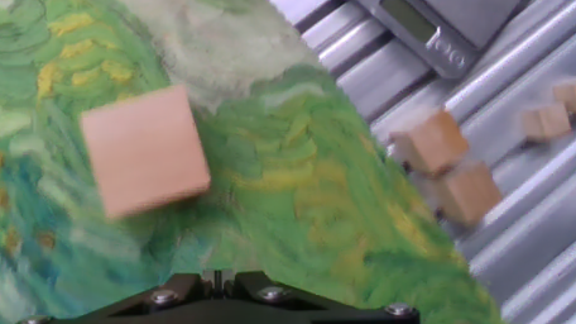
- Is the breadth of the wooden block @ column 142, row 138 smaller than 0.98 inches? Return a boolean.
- False
